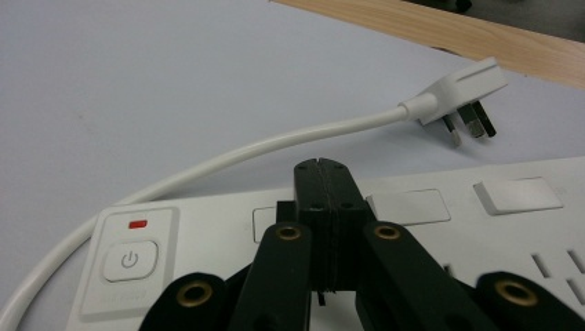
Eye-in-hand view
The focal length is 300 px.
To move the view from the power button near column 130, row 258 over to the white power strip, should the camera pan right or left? right
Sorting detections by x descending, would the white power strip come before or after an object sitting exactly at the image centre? before
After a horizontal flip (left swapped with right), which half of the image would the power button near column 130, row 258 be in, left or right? right
